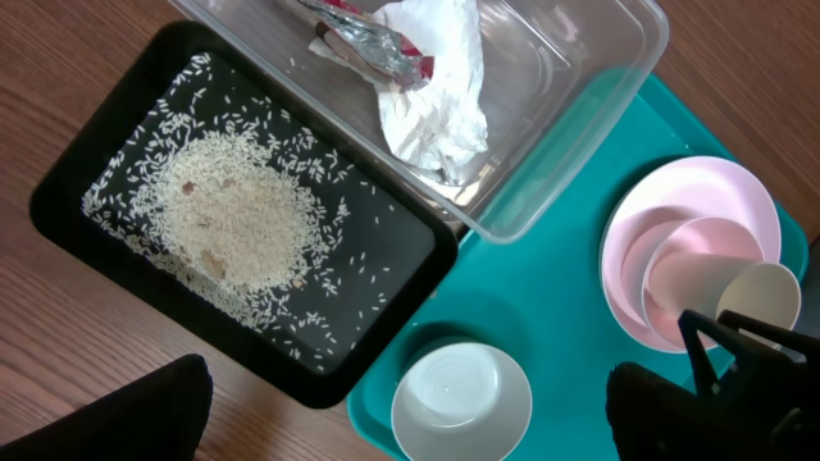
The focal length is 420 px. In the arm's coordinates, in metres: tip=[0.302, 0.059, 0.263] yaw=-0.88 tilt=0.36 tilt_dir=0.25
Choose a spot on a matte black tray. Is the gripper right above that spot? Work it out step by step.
Matte black tray: at (186, 39)
Where the gripper would land: (360, 230)
Error right in the picture ≈ -0.131 m
Error up in the picture ≈ 0.150 m
Picture right, in the arm's axes = (cos(yaw), sin(yaw)) = (cos(-0.88), sin(-0.88)) = (0.637, -0.771)
Picture up, in the arm's axes = (-sin(yaw), cos(yaw)) = (0.771, 0.637)
Move = error right · picture right + error up · picture up = -0.131 · (0.637, -0.771) + 0.150 · (0.771, 0.637) = (0.032, 0.197) m
New position = tip + move = (0.302, 0.059) + (0.032, 0.197) = (0.334, 0.256) m
Distance to move = √(0.032² + 0.197²) = 0.200 m
Lined up (within 0.02 m)? 0.200 ≥ 0.02, so no
